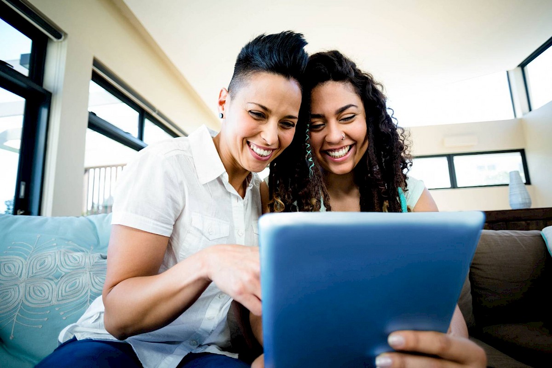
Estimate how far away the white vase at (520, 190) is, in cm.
311.5
